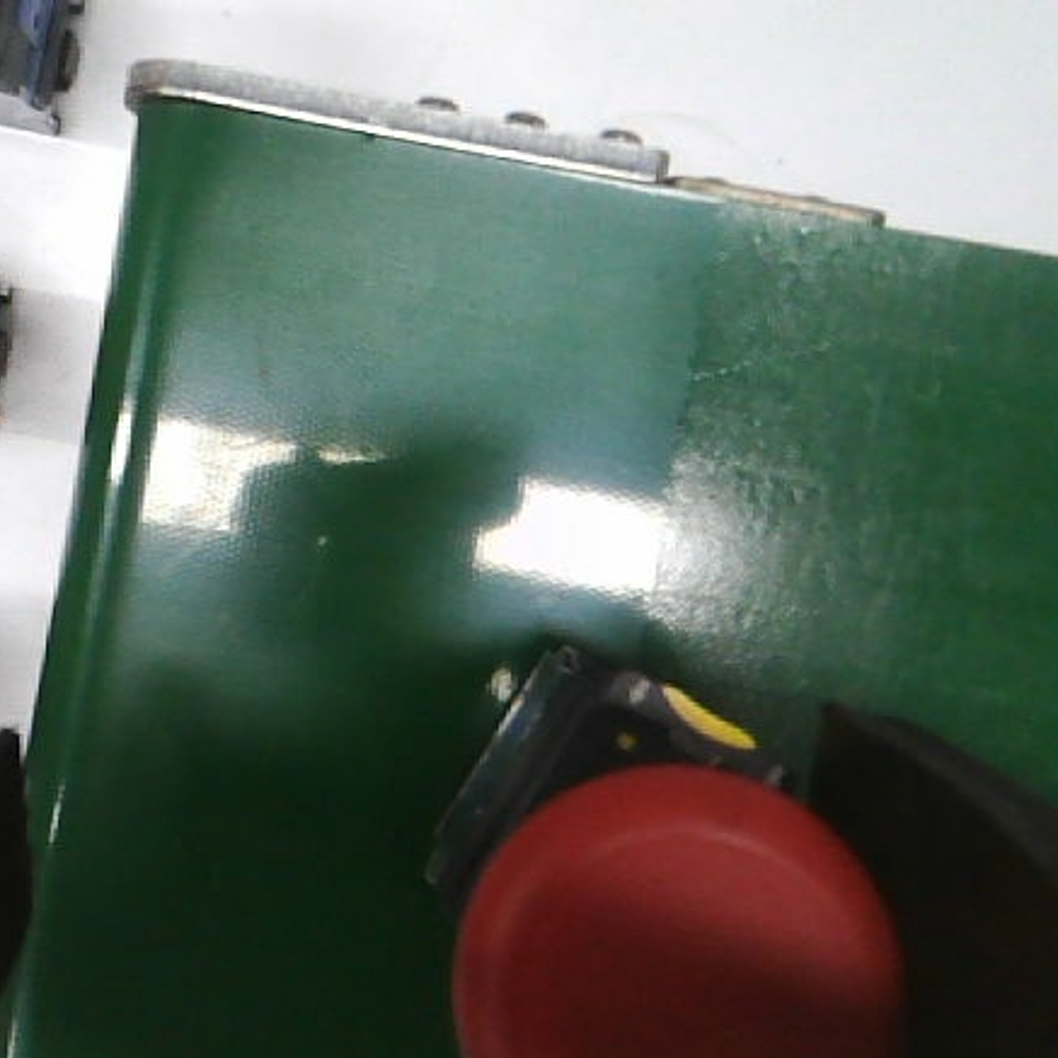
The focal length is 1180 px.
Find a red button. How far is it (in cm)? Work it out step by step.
Location: (681, 974)
Edge pixels: (456, 963), (899, 963)
Span in the image = 899 − 456 = 443 px
True span ≈ 3.4 cm
Depth = focal length × true span ÷ span in the image = 1180 × 3.4 ÷ 443 = 9.1 cm
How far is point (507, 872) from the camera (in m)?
0.096
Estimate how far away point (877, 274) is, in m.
0.174
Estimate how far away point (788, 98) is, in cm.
24.4
